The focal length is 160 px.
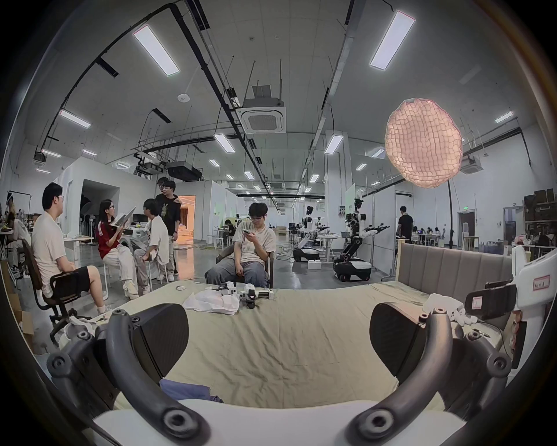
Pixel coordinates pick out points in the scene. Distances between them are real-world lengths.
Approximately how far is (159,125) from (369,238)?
890.0 centimetres

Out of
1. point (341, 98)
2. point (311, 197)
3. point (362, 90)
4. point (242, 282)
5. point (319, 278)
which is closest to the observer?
point (242, 282)

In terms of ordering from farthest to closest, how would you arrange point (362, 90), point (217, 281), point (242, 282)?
1. point (362, 90)
2. point (242, 282)
3. point (217, 281)

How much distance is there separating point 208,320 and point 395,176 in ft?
32.916

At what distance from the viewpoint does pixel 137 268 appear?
1475mm

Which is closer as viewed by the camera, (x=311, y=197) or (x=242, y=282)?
(x=242, y=282)

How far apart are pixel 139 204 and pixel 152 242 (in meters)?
6.064

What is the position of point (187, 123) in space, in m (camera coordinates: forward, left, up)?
(5.276, 3.759, 4.115)

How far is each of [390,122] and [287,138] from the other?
639.4 cm

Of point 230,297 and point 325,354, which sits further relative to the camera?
point 230,297

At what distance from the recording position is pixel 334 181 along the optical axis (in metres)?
6.278

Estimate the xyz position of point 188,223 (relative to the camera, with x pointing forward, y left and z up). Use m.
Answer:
(6.993, 4.253, 0.008)

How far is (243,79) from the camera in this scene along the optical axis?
3.556m

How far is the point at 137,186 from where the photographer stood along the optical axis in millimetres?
5397

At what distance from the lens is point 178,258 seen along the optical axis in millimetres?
4166

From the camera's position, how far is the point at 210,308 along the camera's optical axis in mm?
789

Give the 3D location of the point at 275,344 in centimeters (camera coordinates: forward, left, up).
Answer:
(55.3, 1.6, -49.5)

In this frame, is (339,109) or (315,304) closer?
(315,304)

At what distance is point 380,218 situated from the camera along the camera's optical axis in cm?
314.7

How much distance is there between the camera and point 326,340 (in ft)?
1.887

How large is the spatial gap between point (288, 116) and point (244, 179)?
13.016 feet

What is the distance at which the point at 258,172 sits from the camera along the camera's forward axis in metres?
7.798

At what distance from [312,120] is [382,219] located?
187.51 inches
